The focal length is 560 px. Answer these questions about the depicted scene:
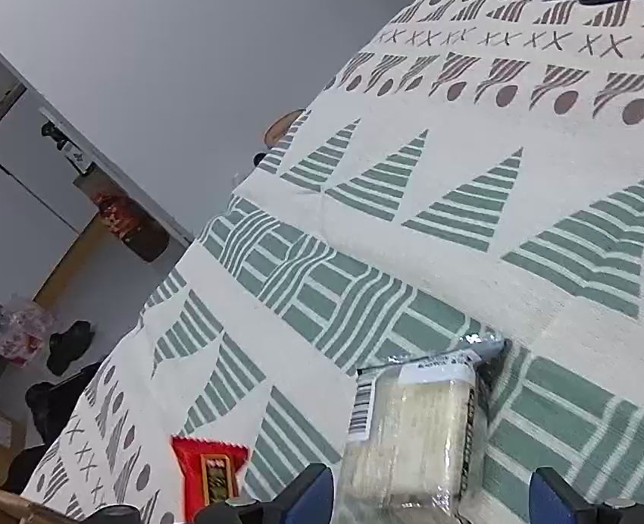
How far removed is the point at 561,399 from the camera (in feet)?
0.599

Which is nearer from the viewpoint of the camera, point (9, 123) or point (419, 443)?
point (419, 443)

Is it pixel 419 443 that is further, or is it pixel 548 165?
pixel 548 165

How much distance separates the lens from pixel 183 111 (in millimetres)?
1345

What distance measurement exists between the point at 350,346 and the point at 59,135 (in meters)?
1.509

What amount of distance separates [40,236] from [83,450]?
2.238 meters

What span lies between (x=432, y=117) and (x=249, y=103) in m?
1.131

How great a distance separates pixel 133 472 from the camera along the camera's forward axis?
33.6 centimetres

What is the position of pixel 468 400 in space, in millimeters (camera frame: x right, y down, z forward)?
(52, 49, 193)

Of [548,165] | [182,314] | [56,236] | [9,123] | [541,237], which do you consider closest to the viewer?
[541,237]

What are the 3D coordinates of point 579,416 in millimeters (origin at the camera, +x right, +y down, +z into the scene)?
(87, 52, 173)

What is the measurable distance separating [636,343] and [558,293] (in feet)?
0.139

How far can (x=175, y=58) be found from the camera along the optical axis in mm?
1296

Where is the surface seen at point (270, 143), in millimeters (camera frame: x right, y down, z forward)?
(-130, -288, 1362)

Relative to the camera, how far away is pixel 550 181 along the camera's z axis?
0.836 feet

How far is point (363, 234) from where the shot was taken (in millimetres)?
326

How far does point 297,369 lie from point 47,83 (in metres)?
1.176

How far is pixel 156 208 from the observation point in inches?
56.96

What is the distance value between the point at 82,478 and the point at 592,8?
0.511 m

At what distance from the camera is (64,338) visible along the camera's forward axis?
177.8cm

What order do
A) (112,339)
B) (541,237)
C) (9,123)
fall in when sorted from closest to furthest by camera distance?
(541,237) → (112,339) → (9,123)

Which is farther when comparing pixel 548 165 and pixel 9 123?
pixel 9 123

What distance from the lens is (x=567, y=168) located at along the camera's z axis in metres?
0.252
